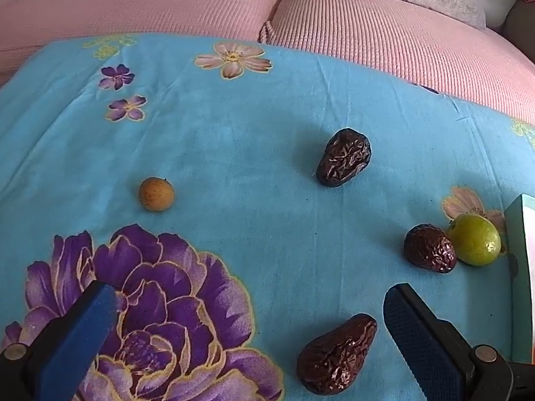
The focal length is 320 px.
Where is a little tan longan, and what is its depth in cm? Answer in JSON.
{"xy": [156, 193], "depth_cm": 21.8}
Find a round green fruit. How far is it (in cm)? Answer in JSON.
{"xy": [476, 240], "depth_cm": 20.0}
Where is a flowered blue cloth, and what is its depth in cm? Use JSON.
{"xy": [242, 133], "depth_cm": 28.3}
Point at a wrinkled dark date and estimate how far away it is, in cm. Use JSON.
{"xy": [337, 354], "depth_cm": 14.9}
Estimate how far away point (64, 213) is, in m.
0.214
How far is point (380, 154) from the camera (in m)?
0.284
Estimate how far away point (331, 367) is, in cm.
14.4
